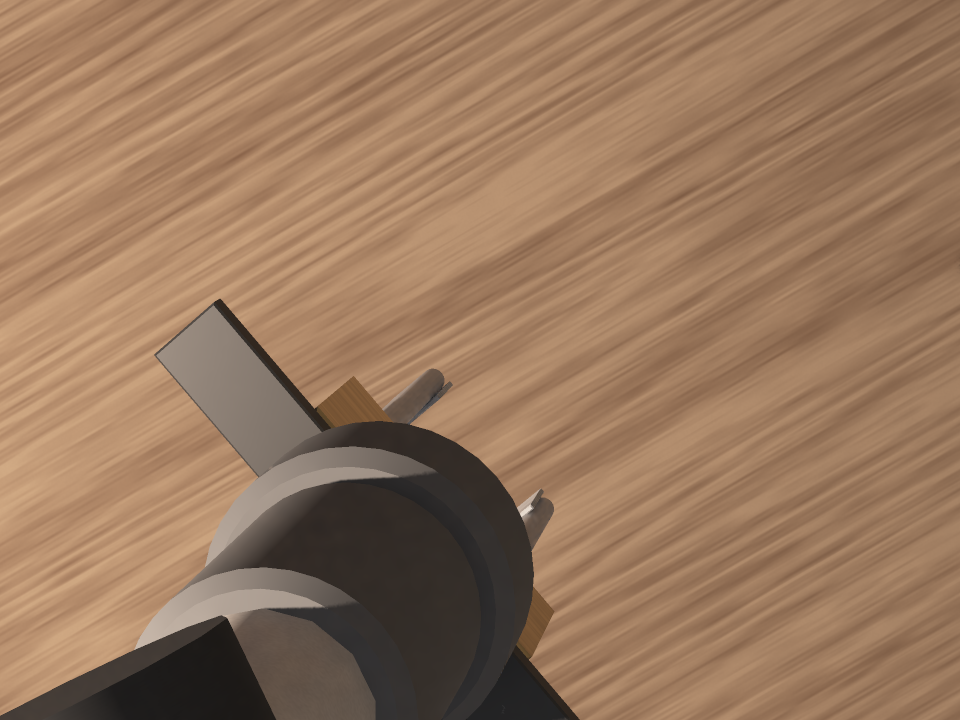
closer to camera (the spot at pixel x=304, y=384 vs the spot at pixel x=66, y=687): The spot at pixel x=66, y=687.
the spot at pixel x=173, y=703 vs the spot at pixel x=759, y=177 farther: The spot at pixel x=759, y=177.
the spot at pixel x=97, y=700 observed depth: 35.3 cm.
